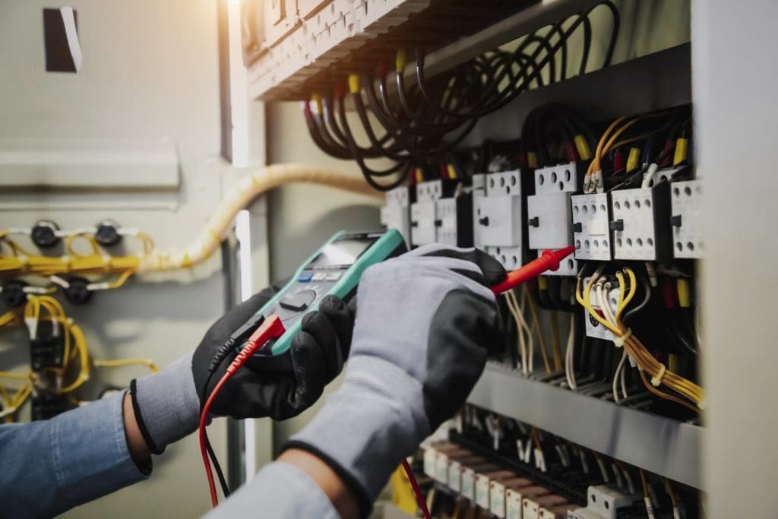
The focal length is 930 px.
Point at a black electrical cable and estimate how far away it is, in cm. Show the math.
Pixel: (207, 441)
Endpoints: (207, 375), (225, 497)
Apparent size = sqrt((225 - 207)**2 + (497 - 375)**2) = 123 px
Physical size ~ 9.8 cm
Distance = focal length * physical size / apparent size = 930 * 9.8 / 123 = 74.1 cm
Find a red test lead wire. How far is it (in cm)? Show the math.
Pixel: (241, 359)
Endpoints: (212, 504), (270, 315)
Apparent size = sqrt((270 - 212)**2 + (504 - 315)**2) = 198 px
Physical size ~ 14.5 cm
Distance = focal length * physical size / apparent size = 930 * 14.5 / 198 = 68.1 cm
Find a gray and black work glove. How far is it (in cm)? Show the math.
Pixel: (406, 362)
Endpoints: (341, 476), (472, 250)
Apparent size = sqrt((472 - 341)**2 + (476 - 250)**2) = 261 px
Physical size ~ 16.7 cm
Distance = focal length * physical size / apparent size = 930 * 16.7 / 261 = 59.5 cm
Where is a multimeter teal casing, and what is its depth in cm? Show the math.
Pixel: (324, 282)
Endpoints: (248, 362), (393, 229)
Apparent size = sqrt((393 - 248)**2 + (362 - 229)**2) = 197 px
Physical size ~ 16.6 cm
Distance = focal length * physical size / apparent size = 930 * 16.6 / 197 = 78.4 cm
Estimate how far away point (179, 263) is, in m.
0.99
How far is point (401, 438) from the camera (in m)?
0.58
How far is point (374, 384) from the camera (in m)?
0.59
